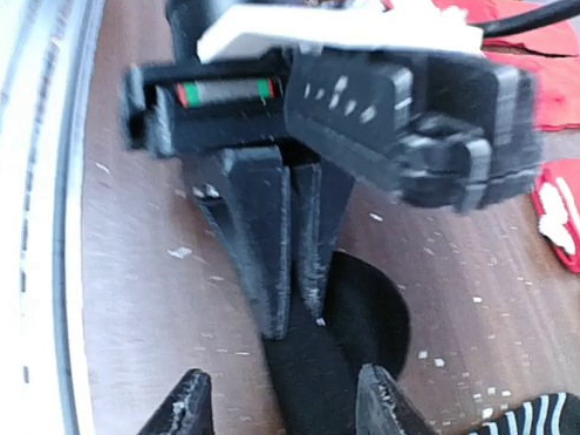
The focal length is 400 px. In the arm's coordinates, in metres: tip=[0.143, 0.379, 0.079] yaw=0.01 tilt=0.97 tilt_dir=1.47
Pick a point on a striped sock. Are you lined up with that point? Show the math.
Striped sock: at (553, 426)
Spot straight below the gripper: (258, 391)
Error right in the picture: about 0.155 m
Error up in the picture: about -0.040 m
Picture right, in the arm's axes = (cos(yaw), sin(yaw)) = (cos(0.01), sin(0.01)) = (1.000, 0.010)
Picture up, in the arm's axes = (-sin(yaw), cos(yaw)) = (-0.010, 1.000)
Move = error right * picture right + error up * picture up = 0.155 * (1.000, 0.010) + (-0.040) * (-0.010, 1.000) = (0.155, -0.038) m
Target = tip + move = (0.143, 0.379) + (0.155, -0.038) = (0.298, 0.341) m
Distance to move = sqrt(0.155^2 + (-0.038)^2) = 0.160 m
Lined up (within 0.02 m)? 0.160 >= 0.02, so no
